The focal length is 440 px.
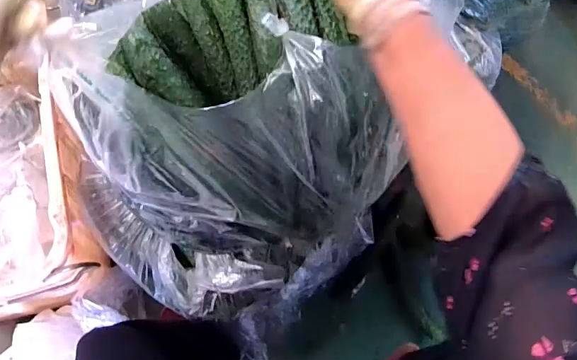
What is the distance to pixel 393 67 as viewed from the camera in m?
0.316

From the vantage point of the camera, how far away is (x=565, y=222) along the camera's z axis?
266 mm

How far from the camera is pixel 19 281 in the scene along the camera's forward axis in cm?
56.4

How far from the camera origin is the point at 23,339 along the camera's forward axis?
666 mm

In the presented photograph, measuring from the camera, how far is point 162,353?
52.1 cm

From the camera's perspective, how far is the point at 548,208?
264mm

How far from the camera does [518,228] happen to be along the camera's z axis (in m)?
0.260

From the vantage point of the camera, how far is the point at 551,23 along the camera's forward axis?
50.87 inches

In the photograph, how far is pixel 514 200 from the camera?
0.265 metres
